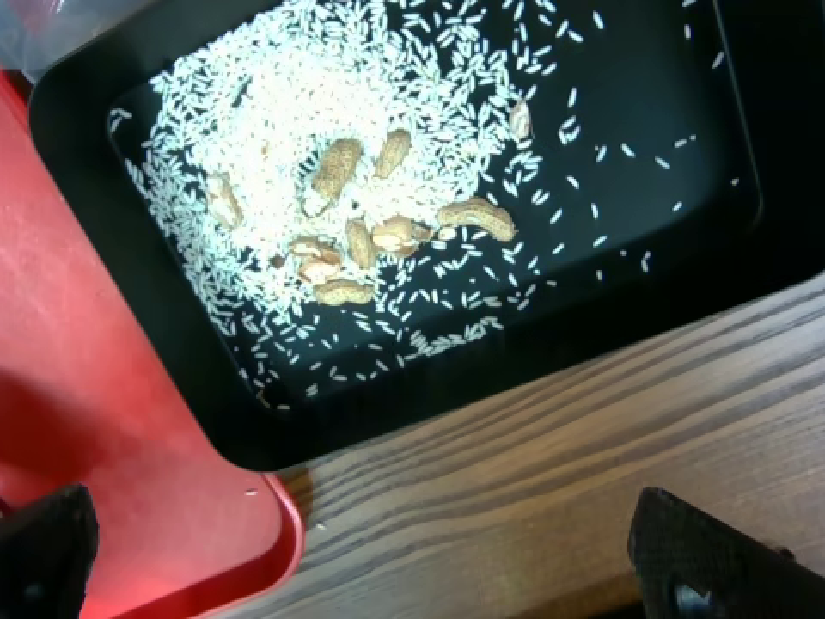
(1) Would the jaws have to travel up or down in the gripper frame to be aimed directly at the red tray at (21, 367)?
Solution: Down.
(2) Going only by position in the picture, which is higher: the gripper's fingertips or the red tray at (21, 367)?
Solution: The red tray at (21, 367).
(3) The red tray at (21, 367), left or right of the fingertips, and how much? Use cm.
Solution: Left: 17.9 cm.
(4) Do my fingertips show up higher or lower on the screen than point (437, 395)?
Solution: Lower.
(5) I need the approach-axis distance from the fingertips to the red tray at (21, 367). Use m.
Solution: About 0.176 m.
